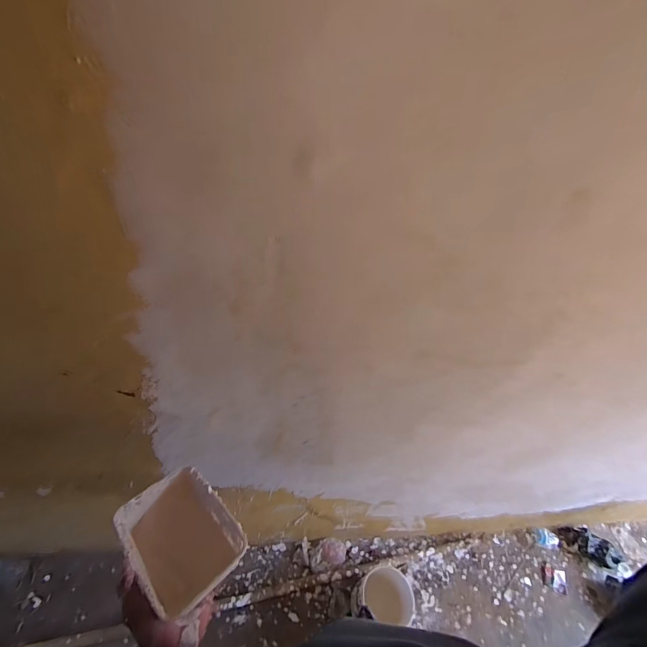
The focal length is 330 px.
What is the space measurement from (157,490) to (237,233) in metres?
0.410

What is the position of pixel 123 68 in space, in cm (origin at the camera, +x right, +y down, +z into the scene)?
(-16.2, -20.6, 26.6)

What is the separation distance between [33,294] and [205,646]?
1.191 m

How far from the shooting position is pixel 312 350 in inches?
20.63

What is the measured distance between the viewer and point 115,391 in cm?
54.6

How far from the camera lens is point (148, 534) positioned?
0.489m

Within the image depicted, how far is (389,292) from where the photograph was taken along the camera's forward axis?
44.0 centimetres

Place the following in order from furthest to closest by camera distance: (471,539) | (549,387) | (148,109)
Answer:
1. (471,539)
2. (549,387)
3. (148,109)

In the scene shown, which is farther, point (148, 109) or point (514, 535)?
point (514, 535)

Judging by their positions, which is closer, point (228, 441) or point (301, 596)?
point (228, 441)

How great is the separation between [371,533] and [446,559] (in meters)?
0.313

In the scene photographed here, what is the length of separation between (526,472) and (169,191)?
1.353 m

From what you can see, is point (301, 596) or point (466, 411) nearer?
point (466, 411)

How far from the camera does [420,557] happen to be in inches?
51.39

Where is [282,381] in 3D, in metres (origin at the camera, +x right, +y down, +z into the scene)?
(-0.072, 0.102, 0.573)

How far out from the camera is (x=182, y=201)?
0.350 m

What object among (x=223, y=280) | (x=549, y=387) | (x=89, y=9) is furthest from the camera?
(x=549, y=387)

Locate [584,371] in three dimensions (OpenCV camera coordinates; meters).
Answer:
(0.504, 0.093, 0.634)

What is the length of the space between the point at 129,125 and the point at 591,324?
670 mm

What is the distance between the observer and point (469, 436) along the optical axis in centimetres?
74.9

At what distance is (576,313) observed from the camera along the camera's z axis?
0.506 meters

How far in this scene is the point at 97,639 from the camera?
1011 mm

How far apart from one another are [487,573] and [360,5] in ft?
5.766
